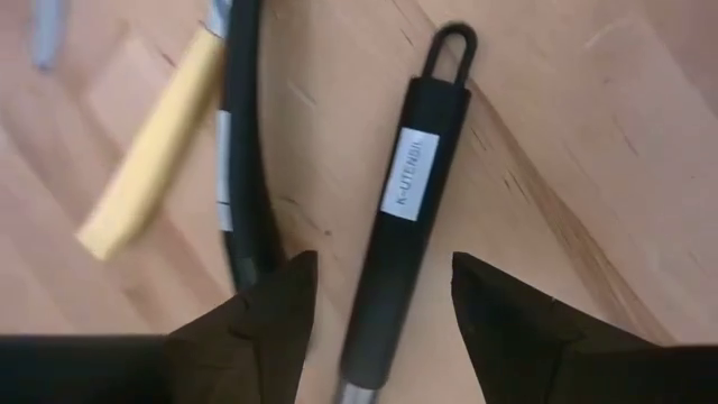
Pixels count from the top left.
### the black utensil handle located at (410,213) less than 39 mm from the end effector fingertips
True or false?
true

